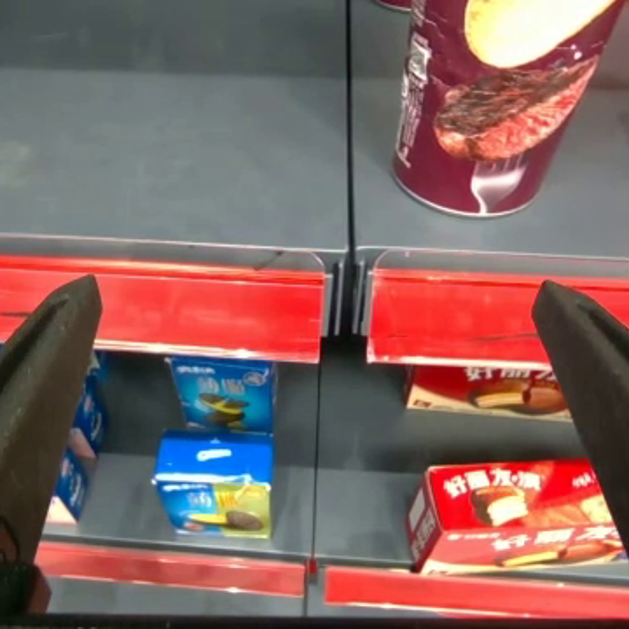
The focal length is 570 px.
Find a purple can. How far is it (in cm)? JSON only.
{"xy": [502, 53], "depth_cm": 18.7}
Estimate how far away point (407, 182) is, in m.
0.246
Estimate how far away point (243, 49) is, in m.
0.341
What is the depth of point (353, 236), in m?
0.235
